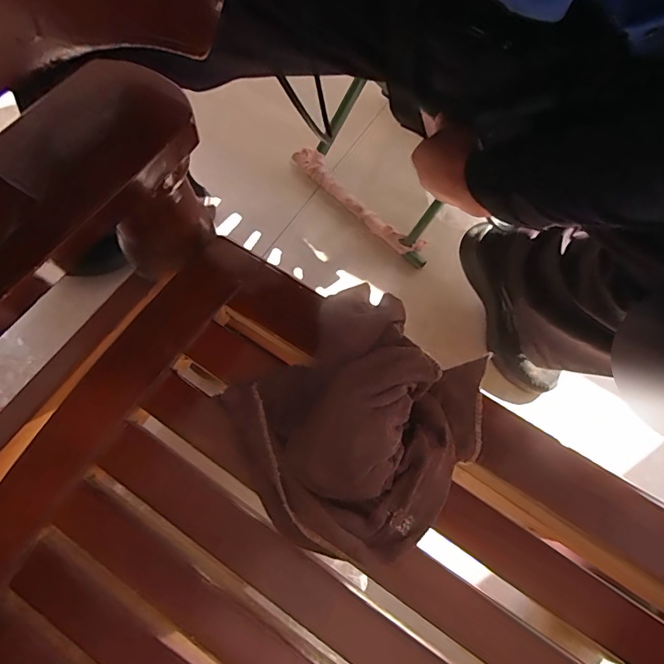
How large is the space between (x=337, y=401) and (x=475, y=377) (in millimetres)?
127

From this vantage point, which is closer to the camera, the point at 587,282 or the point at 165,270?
the point at 165,270

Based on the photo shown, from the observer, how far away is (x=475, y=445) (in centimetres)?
32.5

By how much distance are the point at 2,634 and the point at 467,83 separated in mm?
532

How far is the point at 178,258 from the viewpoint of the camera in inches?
15.32

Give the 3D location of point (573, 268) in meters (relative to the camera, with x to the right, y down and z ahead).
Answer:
(0.249, -0.066, 0.469)

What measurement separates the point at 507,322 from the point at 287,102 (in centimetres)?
51.5

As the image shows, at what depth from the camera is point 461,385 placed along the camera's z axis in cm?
34.7

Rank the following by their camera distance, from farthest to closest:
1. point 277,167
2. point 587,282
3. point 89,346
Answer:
point 277,167 → point 587,282 → point 89,346

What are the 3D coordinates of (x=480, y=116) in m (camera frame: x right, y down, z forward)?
(0.124, -0.181, 0.380)

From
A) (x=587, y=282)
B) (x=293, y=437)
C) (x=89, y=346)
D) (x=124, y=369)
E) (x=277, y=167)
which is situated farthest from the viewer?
(x=277, y=167)

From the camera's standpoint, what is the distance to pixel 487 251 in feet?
2.119

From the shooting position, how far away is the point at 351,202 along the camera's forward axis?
0.755 meters

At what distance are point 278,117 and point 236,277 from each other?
0.513m

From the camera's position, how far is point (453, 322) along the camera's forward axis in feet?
2.350

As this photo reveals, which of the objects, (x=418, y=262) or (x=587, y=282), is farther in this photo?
(x=418, y=262)

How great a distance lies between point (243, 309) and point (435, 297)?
1.441 feet

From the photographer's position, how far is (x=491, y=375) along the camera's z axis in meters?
0.685

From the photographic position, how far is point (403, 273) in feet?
2.450

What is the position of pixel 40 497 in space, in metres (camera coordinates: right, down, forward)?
(-0.202, 0.115, 0.316)

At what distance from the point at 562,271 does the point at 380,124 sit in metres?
0.520

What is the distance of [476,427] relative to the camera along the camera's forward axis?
332mm

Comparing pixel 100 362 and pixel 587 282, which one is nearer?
pixel 100 362
